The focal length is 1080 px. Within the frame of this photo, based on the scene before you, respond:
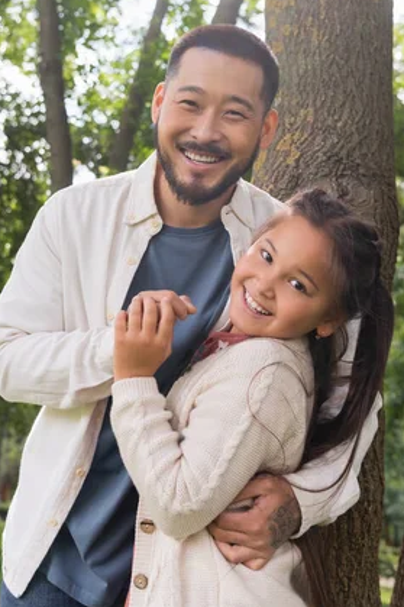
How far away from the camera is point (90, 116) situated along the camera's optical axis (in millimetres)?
13779

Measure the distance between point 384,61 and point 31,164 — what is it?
1216 cm

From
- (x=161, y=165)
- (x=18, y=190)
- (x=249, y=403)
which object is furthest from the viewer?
(x=18, y=190)

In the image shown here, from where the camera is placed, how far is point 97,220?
287cm

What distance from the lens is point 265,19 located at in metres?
4.57

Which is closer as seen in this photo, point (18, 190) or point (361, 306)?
point (361, 306)

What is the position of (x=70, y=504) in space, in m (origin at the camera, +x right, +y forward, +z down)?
(-0.32, 2.68, 0.49)

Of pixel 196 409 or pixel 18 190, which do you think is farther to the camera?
pixel 18 190

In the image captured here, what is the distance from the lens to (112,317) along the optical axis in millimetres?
2759

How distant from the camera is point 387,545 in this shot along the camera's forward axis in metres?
38.0

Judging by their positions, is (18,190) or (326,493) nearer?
(326,493)

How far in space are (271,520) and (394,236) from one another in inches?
78.4

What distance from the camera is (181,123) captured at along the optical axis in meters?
2.78

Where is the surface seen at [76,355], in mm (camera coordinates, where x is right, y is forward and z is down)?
(-297, 2557, 123)

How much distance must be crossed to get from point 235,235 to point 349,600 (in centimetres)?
159

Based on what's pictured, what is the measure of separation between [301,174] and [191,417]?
1884 mm

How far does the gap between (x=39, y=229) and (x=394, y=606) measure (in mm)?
3070

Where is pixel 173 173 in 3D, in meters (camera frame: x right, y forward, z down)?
(-0.08, 2.84, -0.34)

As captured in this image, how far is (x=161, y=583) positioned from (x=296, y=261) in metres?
0.78

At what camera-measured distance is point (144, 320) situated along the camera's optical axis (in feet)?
7.76

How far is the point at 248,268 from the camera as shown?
2.54 m

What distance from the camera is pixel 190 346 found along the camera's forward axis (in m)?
2.73

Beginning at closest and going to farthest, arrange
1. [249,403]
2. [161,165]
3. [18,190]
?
1. [249,403]
2. [161,165]
3. [18,190]
